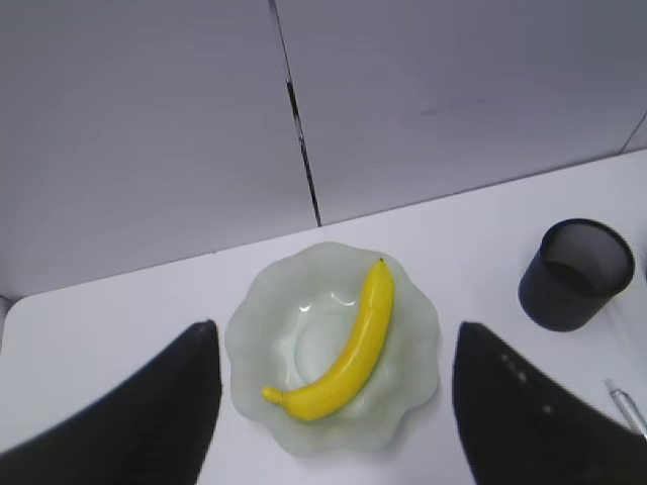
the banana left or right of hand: Right.
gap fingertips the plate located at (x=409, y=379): 406 mm.
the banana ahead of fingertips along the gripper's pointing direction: 330 mm.
